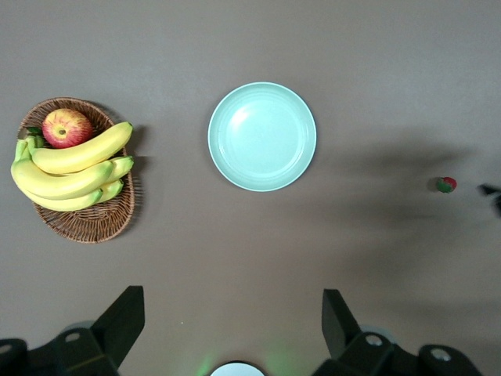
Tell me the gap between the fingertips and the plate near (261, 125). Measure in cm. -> roughly 44.4cm
